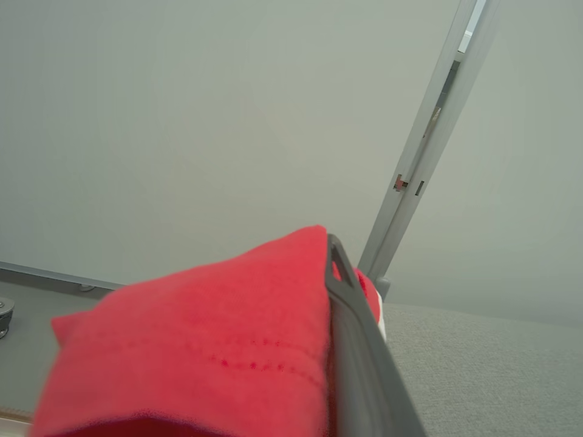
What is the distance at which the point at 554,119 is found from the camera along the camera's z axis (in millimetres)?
579

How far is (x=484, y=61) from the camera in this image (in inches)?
21.26

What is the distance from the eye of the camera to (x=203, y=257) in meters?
0.703

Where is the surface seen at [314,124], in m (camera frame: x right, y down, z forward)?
(0.047, -0.187, 0.587)

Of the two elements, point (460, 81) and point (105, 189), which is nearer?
point (460, 81)

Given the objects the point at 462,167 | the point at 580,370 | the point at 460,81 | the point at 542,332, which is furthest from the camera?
the point at 462,167

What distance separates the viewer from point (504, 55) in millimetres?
533

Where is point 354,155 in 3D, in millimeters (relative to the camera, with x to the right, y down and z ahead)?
(132, -132, 615)

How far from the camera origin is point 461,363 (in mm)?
355

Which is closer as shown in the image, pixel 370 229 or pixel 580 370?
pixel 580 370

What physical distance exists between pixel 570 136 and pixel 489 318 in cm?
45.0

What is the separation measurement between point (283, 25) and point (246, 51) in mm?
78

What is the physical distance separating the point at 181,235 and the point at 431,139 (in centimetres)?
58.1

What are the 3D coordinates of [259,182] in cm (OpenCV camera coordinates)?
(-6.6, -7.5, 63.4)

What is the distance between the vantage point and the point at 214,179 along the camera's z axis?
2.066 feet

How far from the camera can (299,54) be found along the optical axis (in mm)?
533

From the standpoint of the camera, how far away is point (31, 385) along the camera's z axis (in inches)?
21.64

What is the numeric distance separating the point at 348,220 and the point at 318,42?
36.3cm

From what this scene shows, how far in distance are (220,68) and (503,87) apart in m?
0.548

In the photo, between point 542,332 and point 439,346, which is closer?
point 439,346

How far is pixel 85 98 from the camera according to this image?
556mm

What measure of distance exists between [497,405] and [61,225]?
833mm

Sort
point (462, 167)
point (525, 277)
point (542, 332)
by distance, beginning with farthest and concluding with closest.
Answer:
point (525, 277), point (462, 167), point (542, 332)
